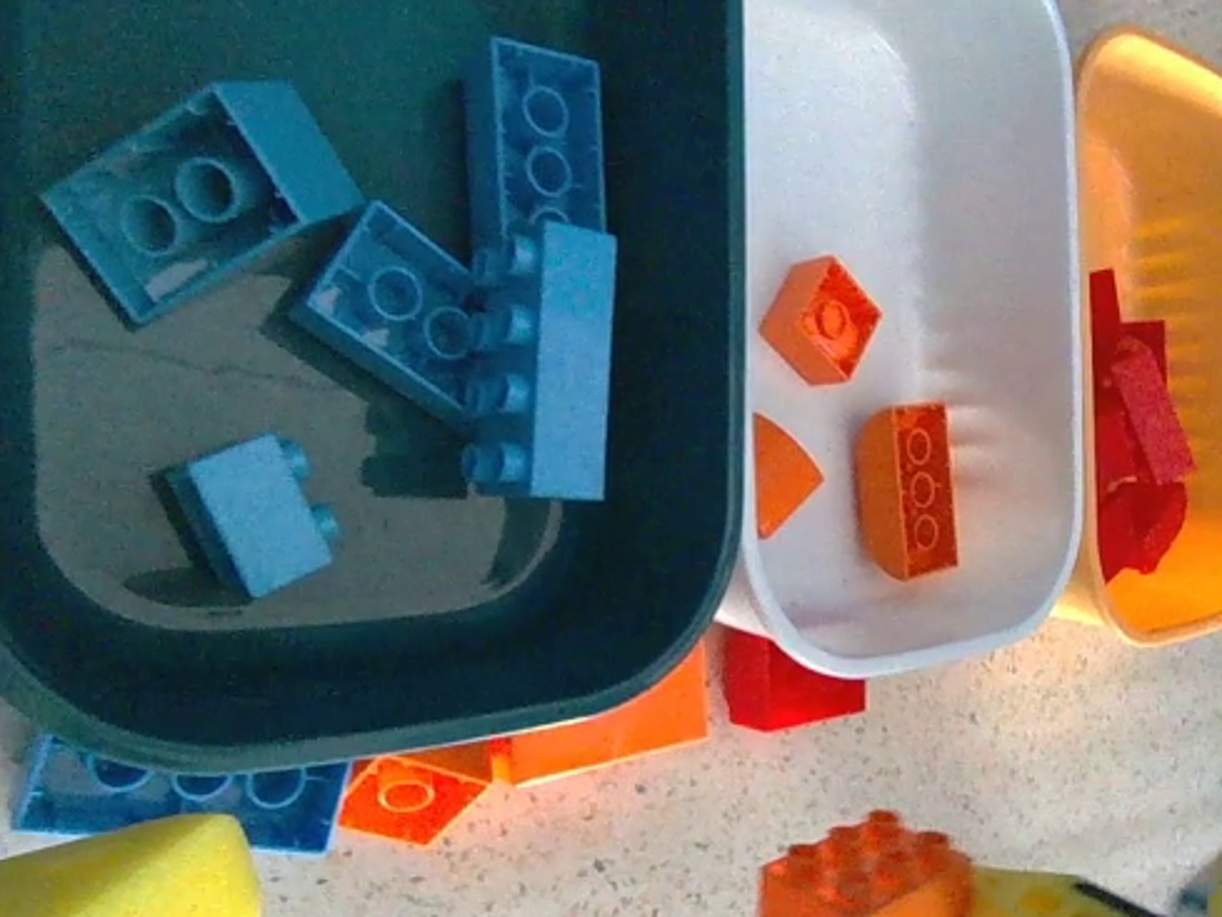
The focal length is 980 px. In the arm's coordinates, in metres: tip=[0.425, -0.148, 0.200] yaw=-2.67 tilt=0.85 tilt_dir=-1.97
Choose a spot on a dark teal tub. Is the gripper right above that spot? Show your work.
Dark teal tub: pixel (296, 693)
Where the gripper would land: (282, 693)
Gap right in the image ≈ 0.006 m
Gap up in the image ≈ -0.002 m
Image right, in the arm's axes = (cos(yaw), sin(yaw)) = (cos(-2.67), sin(-2.67)) = (-0.891, -0.454)
Image up, in the arm's axes = (-sin(yaw), cos(yaw)) = (0.454, -0.891)
Move = gap right * image right + gap up * image up = 0.006 * (-0.891, -0.454) + (-0.002) * (0.454, -0.891) = (-0.006, -0.001) m
New position = tip + move = (0.425, -0.148) + (-0.006, -0.001) = (0.419, -0.149) m
Distance to move = sqrt((-0.006)^2 + (-0.001)^2) = 0.006 m
Lined up (within 0.02 m)? 0.006 < 0.02, so yes
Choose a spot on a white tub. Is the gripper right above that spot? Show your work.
White tub: pixel (918, 66)
Where the gripper would land: (282, 693)
Gap right in the image ≈ 0.233 m
Gap up in the image ≈ 0.217 m
Image right, in the arm's axes = (cos(yaw), sin(yaw)) = (cos(-2.67), sin(-2.67)) = (-0.891, -0.454)
Image up, in the arm's axes = (-sin(yaw), cos(yaw)) = (0.454, -0.891)
Move = gap right * image right + gap up * image up = 0.233 * (-0.891, -0.454) + 0.217 * (0.454, -0.891) = (-0.109, -0.299) m
New position = tip + move = (0.425, -0.148) + (-0.109, -0.299) = (0.316, -0.447) m
Distance to move = sqrt((-0.109)^2 + (-0.299)^2) = 0.318 m
Lined up (within 0.02 m)? 0.318 >= 0.02, so no
